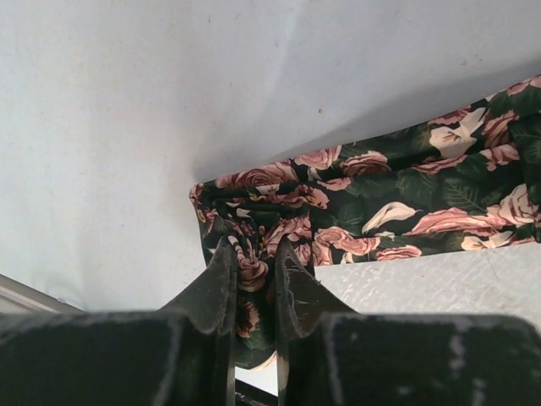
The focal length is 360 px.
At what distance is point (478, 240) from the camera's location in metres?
0.143

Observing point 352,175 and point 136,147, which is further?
point 136,147

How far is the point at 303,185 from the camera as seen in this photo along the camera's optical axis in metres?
0.149

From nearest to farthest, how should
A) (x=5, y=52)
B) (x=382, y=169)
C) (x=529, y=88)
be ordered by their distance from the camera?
(x=529, y=88)
(x=382, y=169)
(x=5, y=52)

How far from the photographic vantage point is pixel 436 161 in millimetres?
127

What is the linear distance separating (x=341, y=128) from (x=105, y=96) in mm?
102

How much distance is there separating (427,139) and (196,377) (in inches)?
4.23

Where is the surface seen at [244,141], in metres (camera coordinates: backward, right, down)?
(-0.153, -0.011, -0.026)

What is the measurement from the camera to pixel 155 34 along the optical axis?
13.6 centimetres

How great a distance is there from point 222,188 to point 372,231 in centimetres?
6.6

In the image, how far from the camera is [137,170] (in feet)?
0.580

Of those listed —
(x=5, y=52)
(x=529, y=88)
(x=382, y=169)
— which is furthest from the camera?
(x=5, y=52)

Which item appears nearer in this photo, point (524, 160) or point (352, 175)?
point (524, 160)

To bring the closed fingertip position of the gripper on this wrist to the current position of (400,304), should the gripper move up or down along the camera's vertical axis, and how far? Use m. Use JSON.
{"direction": "down", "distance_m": 0.034}

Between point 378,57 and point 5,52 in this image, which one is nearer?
point 378,57

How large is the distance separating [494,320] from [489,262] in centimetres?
14.4

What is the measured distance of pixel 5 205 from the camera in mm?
219

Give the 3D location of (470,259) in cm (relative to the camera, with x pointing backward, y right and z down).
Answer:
(-15.9, 8.7, 2.5)

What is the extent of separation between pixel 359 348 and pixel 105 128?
0.166 meters

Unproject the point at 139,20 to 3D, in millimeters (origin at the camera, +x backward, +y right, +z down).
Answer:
(-134, -49, -68)

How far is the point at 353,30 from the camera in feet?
0.390

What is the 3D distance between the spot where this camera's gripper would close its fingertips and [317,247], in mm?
29

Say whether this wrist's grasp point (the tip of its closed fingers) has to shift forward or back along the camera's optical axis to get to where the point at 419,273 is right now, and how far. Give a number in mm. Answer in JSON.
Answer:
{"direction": "forward", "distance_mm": 21}

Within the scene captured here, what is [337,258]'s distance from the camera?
0.548 feet

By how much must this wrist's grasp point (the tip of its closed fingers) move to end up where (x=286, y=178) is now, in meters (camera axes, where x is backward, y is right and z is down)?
(-0.002, 0.011, -0.028)

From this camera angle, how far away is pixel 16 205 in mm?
216

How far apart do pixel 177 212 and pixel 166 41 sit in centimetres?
8.3
